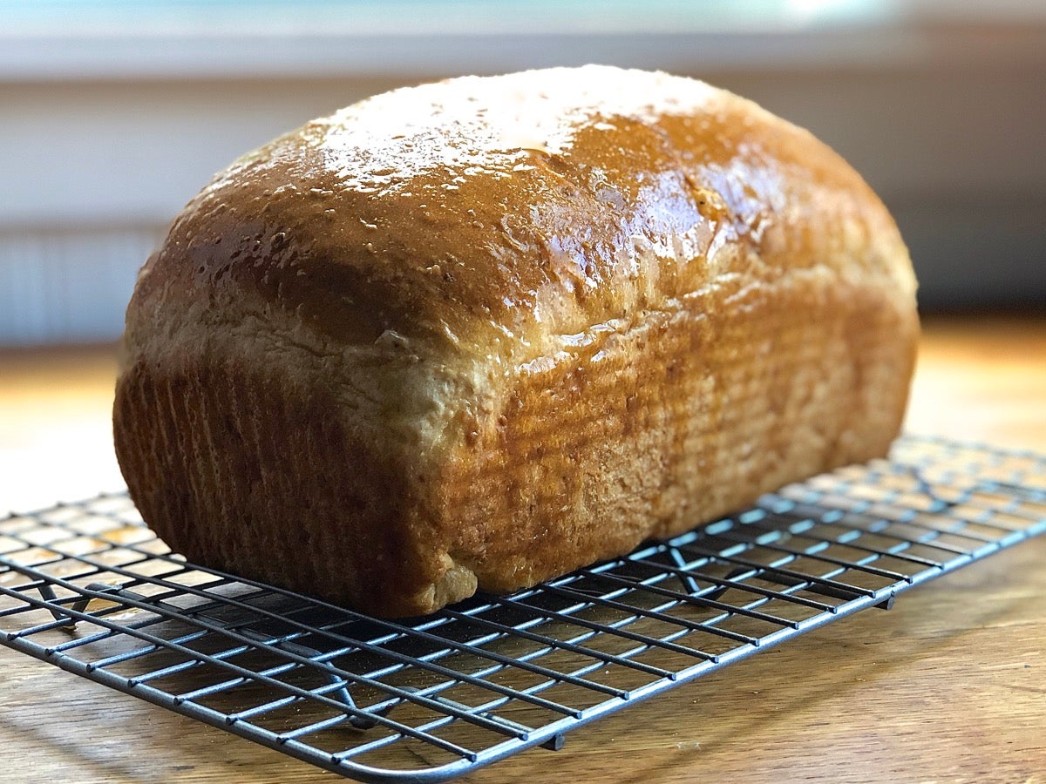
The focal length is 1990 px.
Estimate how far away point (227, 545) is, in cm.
49.4
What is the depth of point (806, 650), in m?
0.472
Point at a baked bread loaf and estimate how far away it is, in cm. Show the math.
Position in the image: (503, 336)
Edge pixels: (114, 412), (905, 255)
Size in the image = sqrt((905 - 114)^2 + (412 - 255)^2) = 806 px
Real size: about 20.0 cm
Depth = focal length * real size / size in the image = 1990 * 20.0 / 806 = 49.4 cm
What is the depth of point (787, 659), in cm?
46.6
